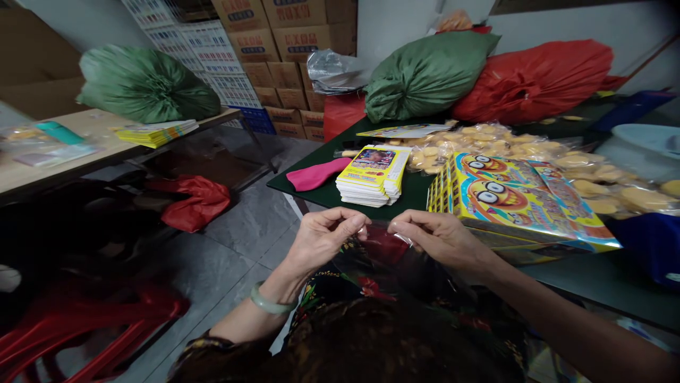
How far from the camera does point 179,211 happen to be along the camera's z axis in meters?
1.220

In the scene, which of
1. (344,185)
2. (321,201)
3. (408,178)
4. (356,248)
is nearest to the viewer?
(344,185)

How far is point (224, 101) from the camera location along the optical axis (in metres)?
2.158

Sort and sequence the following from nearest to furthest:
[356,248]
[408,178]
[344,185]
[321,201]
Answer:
1. [344,185]
2. [321,201]
3. [408,178]
4. [356,248]

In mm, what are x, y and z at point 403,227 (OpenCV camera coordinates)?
(73, 57, 190)

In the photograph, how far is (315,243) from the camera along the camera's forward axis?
0.178 m

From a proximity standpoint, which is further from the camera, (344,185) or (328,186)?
(328,186)

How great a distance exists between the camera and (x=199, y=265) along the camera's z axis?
1.116m

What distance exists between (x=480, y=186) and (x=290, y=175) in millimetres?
436

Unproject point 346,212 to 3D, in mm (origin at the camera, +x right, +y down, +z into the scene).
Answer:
(9, 36, 200)

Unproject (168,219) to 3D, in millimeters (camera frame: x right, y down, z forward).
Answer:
(-1209, 282, 1192)

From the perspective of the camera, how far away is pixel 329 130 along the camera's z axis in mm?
1512

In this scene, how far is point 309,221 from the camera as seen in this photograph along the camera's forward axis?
0.191 metres

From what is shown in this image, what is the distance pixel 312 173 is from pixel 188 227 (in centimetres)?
127.1

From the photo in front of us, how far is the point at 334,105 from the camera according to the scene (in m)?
1.338

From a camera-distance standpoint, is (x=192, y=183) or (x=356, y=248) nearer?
(x=356, y=248)

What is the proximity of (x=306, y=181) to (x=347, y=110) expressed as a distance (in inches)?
45.25

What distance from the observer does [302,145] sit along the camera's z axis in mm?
1867

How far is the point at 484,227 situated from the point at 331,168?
395mm

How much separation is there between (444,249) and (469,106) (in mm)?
837

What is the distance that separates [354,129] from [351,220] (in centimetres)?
70.0

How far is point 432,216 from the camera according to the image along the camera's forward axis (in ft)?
0.594

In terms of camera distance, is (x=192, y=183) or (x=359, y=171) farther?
(x=192, y=183)
